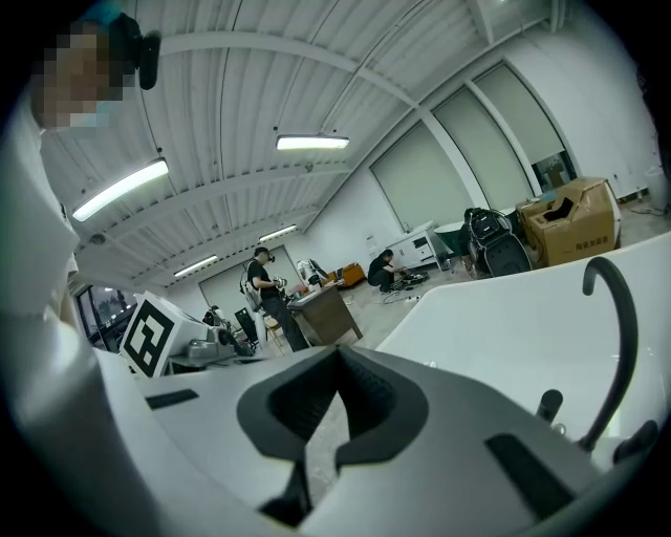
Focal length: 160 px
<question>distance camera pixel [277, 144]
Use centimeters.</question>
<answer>~163.9 centimeters</answer>
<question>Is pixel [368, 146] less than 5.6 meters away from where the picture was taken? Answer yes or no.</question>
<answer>yes</answer>
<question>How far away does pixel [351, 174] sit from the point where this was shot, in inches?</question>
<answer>~151.9 inches</answer>
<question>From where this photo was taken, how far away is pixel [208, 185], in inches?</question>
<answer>~74.3 inches</answer>
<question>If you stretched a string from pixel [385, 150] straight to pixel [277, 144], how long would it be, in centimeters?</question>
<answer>~244.3 centimeters</answer>
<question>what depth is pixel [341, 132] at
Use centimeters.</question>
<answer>~236.9 centimeters</answer>
